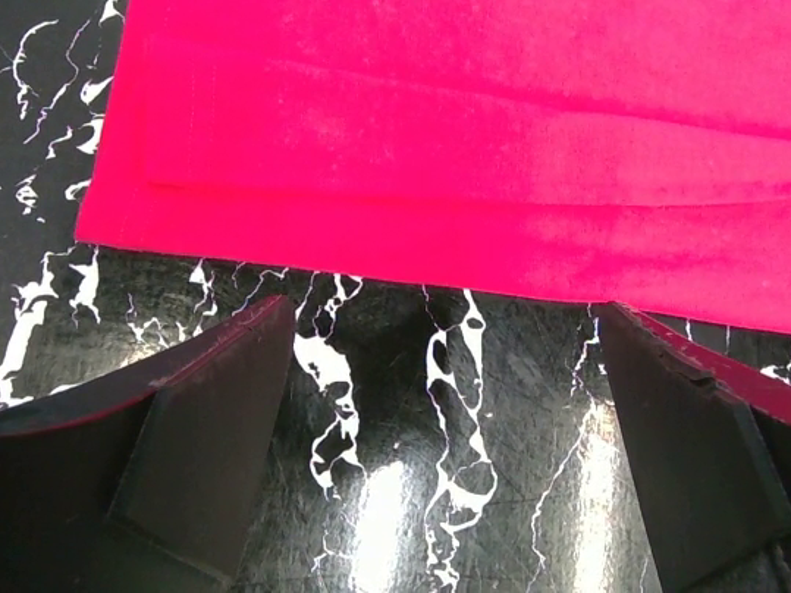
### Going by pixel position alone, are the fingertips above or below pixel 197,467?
The fingertips appear above pixel 197,467 in the photo.

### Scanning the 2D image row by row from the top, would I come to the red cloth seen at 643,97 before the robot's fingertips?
Yes.

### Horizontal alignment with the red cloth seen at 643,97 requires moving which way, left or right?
Right, no doubt.

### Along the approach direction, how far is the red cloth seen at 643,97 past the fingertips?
Roughly 0.158 metres ahead of the tips.

